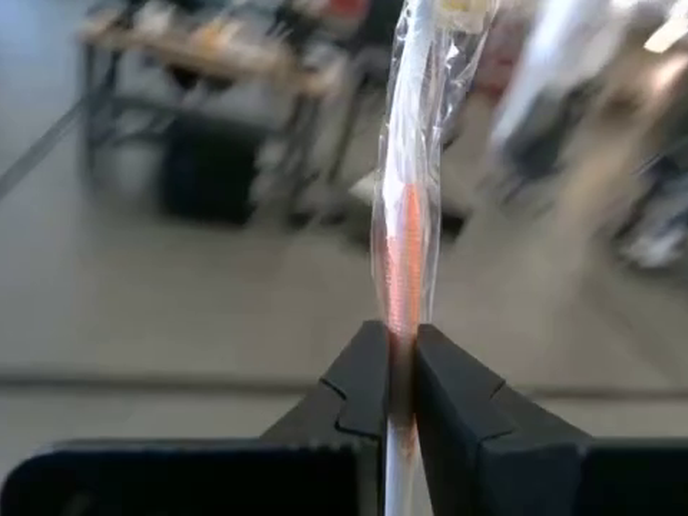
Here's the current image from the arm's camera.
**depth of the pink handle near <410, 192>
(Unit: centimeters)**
Looks like 10.8 centimeters.

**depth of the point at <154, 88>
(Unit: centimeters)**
Looks like 249.5 centimeters.

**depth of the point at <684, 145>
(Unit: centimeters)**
Looks like 345.7 centimeters.

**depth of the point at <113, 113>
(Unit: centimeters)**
Looks like 234.8 centimeters.

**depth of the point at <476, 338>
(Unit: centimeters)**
Looks like 239.7 centimeters.

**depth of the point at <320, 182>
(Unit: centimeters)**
Looks like 319.3 centimeters.

